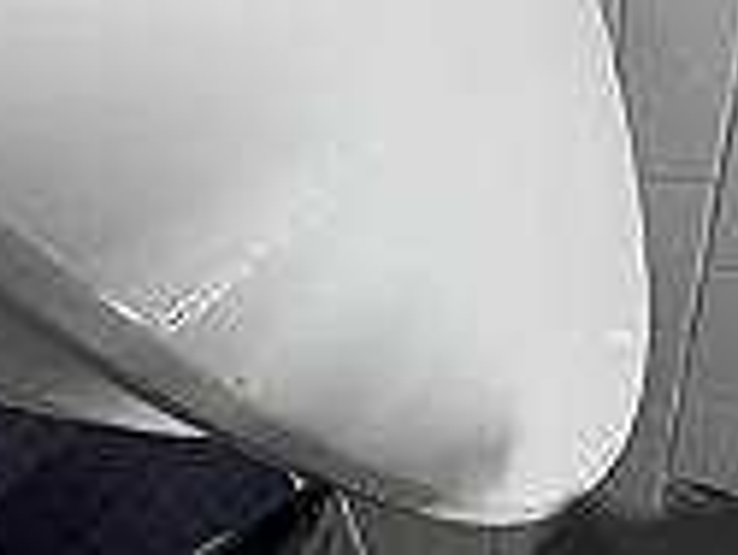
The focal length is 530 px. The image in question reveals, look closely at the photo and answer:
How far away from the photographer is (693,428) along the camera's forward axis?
0.53m

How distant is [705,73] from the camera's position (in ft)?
1.20

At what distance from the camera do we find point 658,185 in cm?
41.9

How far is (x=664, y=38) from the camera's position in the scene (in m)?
0.37

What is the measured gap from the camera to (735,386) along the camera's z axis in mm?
485

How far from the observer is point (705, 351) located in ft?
1.58

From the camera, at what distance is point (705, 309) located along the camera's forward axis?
1.512 feet

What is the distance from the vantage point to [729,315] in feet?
1.49

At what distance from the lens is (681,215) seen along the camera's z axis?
42.4 cm
